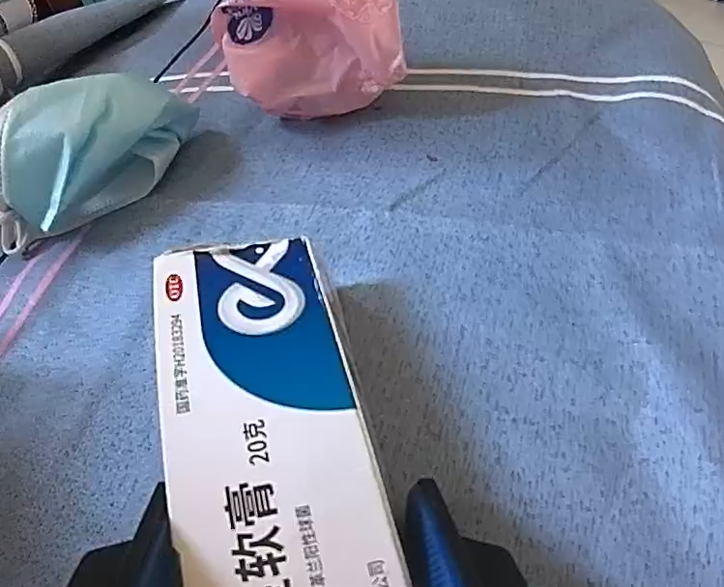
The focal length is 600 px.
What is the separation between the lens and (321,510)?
10.0 centimetres

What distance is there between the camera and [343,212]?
0.187 metres

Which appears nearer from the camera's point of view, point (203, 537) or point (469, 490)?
point (203, 537)

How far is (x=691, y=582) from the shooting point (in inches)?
3.90

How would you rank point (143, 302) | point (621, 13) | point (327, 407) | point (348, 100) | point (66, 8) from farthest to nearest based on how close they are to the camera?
point (66, 8)
point (621, 13)
point (348, 100)
point (143, 302)
point (327, 407)

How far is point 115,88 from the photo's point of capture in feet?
0.633

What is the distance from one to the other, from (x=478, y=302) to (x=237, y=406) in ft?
0.236

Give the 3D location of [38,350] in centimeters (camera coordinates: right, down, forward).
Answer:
(-10.4, 1.7, 17.2)

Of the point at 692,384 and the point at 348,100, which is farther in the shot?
the point at 348,100

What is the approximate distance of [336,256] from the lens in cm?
17.6

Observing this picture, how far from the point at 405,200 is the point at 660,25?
17.7 centimetres

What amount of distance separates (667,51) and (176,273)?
22.7cm

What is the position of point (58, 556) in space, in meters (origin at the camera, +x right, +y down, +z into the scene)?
(-0.075, 0.065, 0.123)

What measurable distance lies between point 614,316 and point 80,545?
147 millimetres

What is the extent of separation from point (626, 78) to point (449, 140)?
0.085 metres

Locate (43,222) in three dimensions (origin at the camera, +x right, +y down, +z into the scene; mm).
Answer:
(-112, -27, 190)

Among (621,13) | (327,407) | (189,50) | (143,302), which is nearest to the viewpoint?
(327,407)

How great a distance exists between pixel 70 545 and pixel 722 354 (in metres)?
0.170

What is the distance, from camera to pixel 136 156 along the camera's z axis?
0.204m

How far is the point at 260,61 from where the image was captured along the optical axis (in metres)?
0.200

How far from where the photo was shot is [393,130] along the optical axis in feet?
0.699

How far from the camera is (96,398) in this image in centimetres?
15.5

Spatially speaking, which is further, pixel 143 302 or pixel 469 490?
pixel 143 302
